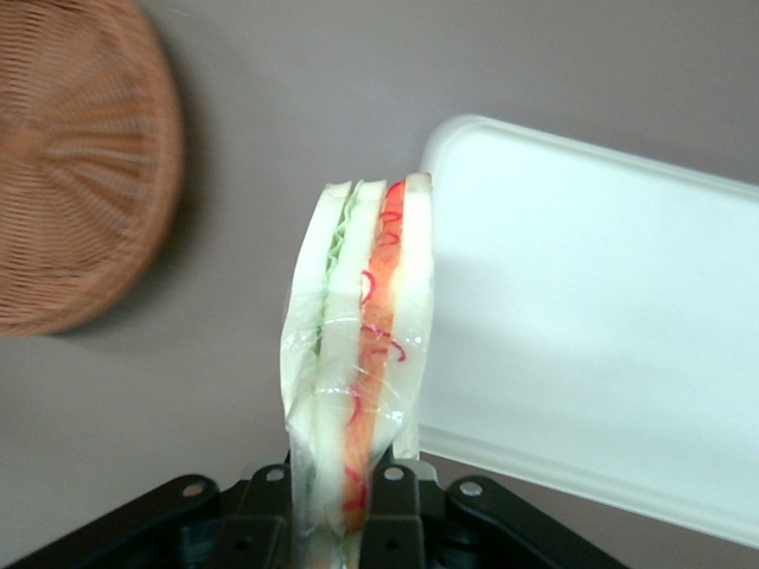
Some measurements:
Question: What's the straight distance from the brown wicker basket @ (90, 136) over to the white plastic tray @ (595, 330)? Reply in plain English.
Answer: About 427 millimetres.

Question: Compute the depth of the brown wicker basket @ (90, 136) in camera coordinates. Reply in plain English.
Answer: I'd say 361 millimetres.

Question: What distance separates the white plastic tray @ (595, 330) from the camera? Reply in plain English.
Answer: The camera is 362 millimetres from the white plastic tray @ (595, 330).

